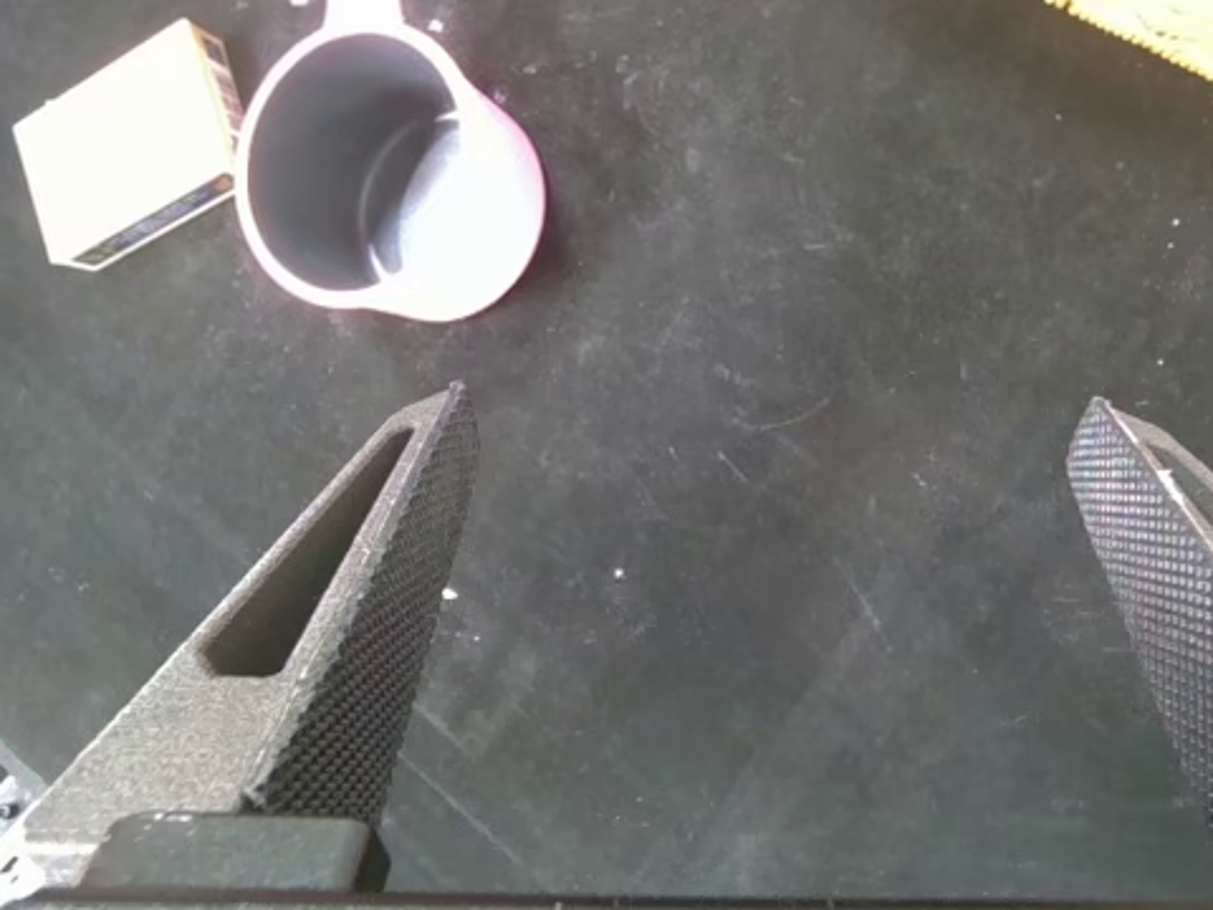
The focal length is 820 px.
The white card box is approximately 6.7 centimeters in width.
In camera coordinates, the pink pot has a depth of 30.8 centimeters.
